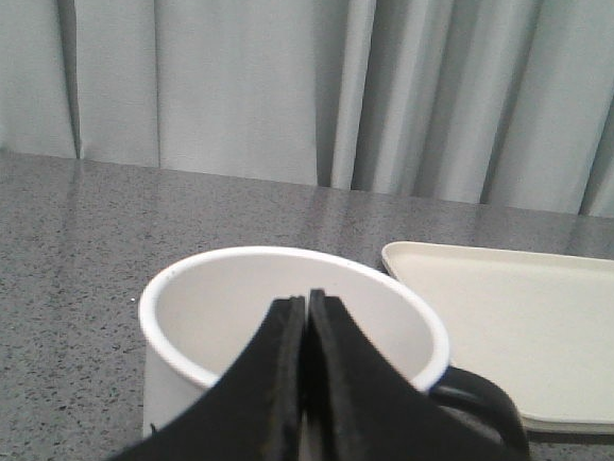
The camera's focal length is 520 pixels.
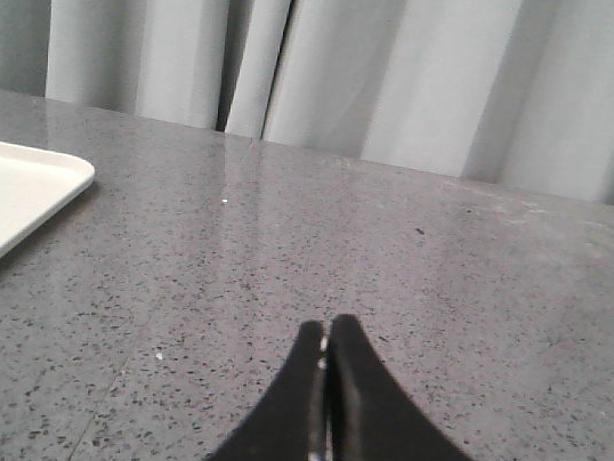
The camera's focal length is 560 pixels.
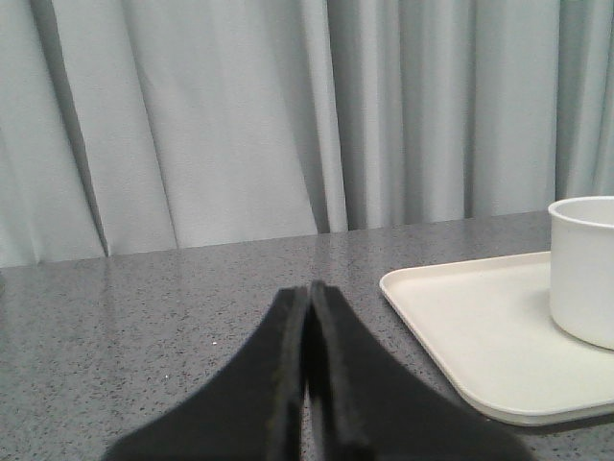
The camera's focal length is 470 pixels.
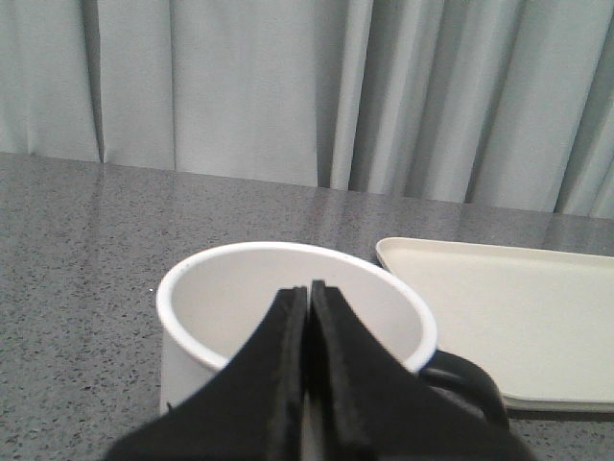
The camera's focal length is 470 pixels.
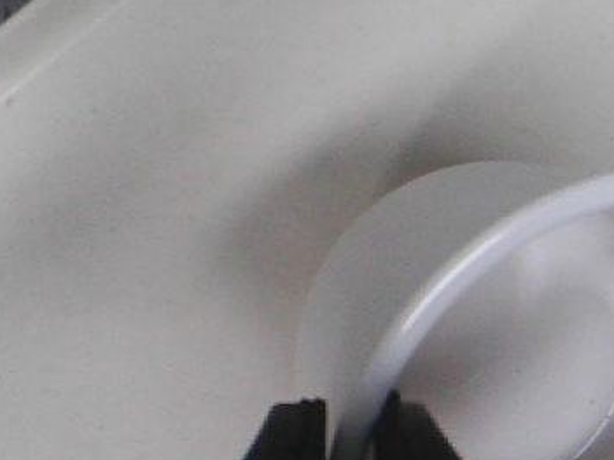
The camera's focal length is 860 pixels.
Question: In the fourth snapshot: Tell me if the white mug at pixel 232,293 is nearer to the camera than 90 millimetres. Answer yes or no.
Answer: no

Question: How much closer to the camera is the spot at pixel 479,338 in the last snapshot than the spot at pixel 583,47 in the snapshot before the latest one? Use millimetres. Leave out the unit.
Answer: 434

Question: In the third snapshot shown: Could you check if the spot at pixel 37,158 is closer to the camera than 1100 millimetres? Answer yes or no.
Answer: yes

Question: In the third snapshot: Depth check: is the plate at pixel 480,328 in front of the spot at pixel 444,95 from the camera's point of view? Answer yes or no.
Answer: yes

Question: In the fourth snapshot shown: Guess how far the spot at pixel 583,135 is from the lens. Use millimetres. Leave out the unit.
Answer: 682

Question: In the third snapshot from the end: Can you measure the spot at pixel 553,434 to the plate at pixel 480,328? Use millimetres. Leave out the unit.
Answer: 113

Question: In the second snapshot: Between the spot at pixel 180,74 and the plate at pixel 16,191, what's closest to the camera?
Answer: plate at pixel 16,191

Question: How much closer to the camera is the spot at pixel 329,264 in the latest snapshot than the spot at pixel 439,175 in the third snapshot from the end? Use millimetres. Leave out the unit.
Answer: 460

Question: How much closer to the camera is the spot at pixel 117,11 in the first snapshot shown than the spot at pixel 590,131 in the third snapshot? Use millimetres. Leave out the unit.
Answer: 144

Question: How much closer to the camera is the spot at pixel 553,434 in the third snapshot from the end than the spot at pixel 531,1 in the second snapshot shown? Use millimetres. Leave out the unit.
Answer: 322

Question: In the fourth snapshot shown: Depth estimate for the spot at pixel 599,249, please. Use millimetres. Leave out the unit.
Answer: 547

